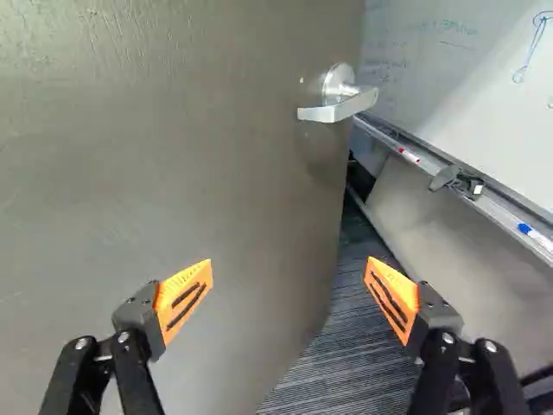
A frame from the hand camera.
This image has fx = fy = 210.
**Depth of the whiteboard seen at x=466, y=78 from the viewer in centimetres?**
roughly 62.5 centimetres

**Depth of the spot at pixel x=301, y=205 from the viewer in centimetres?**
roughly 43.9 centimetres

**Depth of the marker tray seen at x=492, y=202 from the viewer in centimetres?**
roughly 59.2 centimetres

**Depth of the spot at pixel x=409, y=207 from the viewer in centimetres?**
roughly 115.4 centimetres

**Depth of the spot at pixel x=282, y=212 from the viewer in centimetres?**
roughly 39.6 centimetres

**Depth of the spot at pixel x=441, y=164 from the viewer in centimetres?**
roughly 75.3 centimetres

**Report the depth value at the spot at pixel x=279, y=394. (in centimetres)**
roughly 81.2 centimetres

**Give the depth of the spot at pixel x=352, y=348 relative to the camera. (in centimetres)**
roughly 92.1 centimetres

